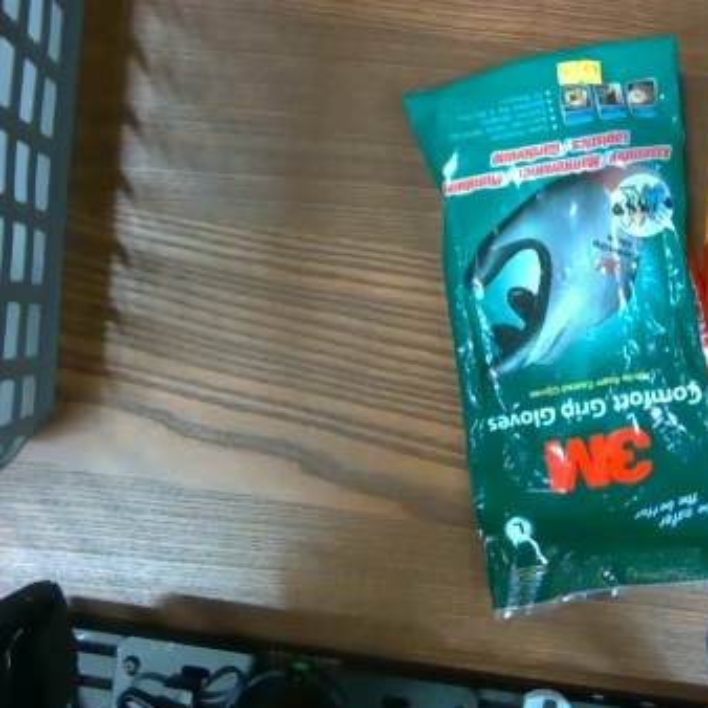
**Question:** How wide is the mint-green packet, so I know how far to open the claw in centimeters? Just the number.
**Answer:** 12.6

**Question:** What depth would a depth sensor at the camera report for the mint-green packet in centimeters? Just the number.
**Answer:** 34.0

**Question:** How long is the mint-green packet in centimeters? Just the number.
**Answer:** 28.2

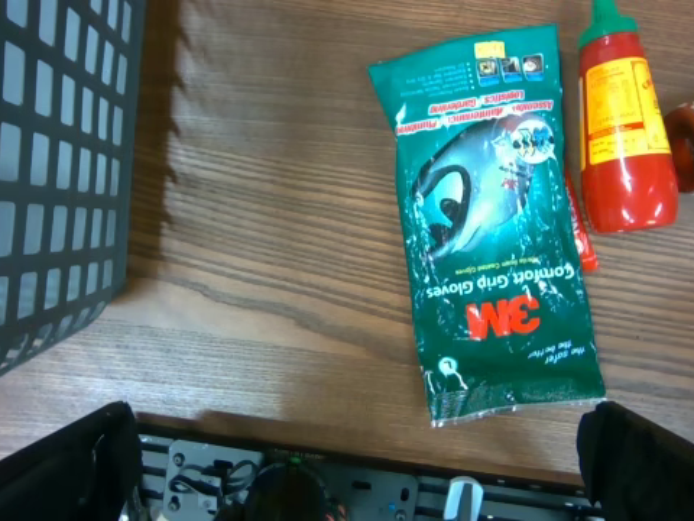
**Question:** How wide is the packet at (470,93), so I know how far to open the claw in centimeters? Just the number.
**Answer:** 12.5

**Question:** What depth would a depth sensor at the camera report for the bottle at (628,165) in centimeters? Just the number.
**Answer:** 32.1

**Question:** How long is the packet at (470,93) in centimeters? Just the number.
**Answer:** 28.3

